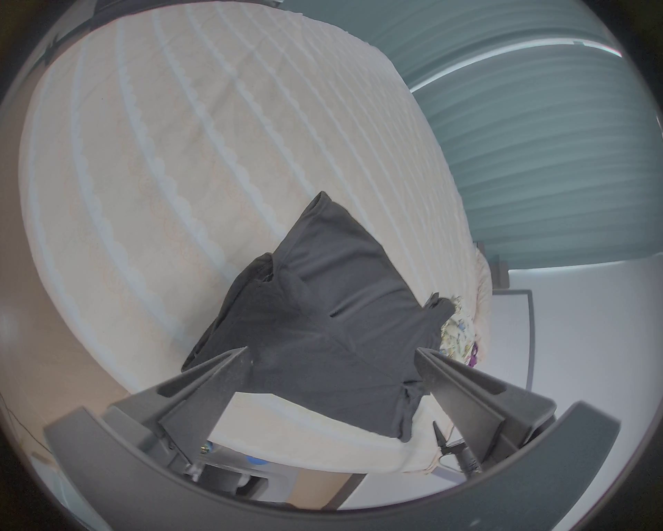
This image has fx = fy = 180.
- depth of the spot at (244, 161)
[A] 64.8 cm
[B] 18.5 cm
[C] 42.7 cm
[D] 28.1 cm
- B
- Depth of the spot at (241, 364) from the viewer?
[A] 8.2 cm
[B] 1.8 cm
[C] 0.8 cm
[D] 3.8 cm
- A
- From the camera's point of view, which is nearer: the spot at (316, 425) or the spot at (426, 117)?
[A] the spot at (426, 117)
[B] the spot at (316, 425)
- B
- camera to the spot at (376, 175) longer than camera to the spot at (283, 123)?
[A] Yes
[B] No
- A
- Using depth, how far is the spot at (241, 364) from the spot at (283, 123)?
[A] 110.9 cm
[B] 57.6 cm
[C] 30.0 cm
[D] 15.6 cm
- C
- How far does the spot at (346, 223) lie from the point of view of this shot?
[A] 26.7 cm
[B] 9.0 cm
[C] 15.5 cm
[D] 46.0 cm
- A
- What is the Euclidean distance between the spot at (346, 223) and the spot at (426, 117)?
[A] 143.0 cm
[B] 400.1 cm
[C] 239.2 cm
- A
